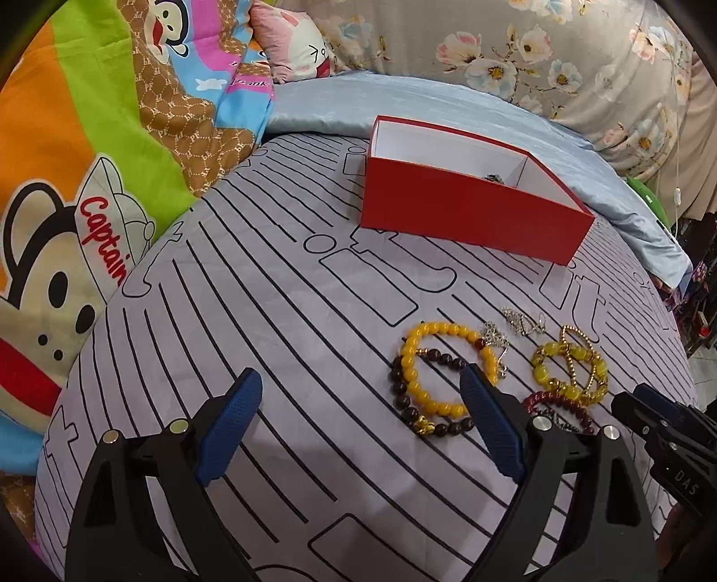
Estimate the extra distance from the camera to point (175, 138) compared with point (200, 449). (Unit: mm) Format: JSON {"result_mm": 221}
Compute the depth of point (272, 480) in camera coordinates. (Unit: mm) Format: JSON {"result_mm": 107}
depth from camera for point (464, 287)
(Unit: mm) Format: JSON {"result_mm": 201}
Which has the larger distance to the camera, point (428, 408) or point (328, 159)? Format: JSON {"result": "point (328, 159)"}
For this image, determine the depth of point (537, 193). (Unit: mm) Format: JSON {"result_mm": 297}
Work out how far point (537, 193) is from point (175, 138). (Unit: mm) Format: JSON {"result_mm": 505}
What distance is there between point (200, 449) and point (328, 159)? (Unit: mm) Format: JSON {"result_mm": 354}
